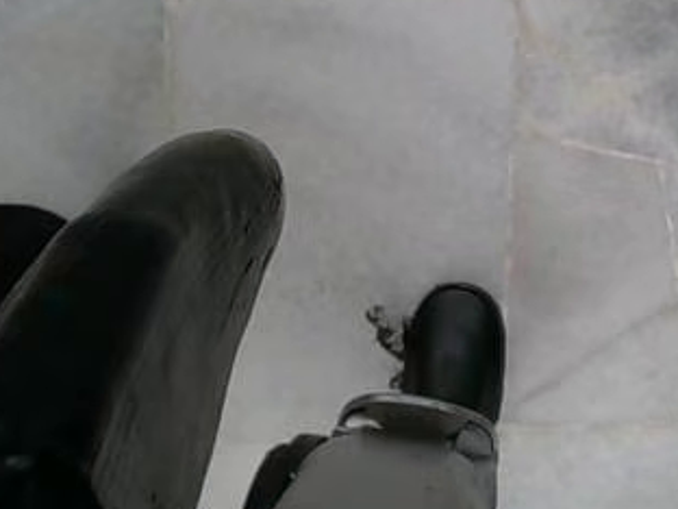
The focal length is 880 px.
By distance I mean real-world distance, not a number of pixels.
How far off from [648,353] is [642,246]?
75mm

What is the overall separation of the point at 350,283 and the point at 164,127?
18.5cm

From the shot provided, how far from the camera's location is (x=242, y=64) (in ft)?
2.17

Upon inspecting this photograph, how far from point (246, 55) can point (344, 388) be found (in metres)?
0.26

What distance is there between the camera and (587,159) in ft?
2.03

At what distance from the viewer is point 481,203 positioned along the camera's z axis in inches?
24.94

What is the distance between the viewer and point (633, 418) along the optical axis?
2.029 feet

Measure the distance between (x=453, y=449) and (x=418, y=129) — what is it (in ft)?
1.21

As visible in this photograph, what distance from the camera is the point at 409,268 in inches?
25.52

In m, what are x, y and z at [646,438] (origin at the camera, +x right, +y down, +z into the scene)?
(0.216, 0.129, 0.618)

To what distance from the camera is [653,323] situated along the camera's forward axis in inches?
24.04

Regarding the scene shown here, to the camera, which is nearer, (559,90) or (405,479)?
(405,479)

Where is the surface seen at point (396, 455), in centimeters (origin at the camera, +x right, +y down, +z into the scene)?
(1.9, 6.4, 29.2)

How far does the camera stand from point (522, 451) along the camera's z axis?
63.5cm

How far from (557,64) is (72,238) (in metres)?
0.58

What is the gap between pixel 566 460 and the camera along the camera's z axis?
0.63 m

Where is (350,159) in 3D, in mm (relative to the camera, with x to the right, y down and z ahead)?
(9, -71, 653)

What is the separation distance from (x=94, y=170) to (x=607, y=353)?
40.7cm

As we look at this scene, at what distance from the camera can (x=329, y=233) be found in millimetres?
659
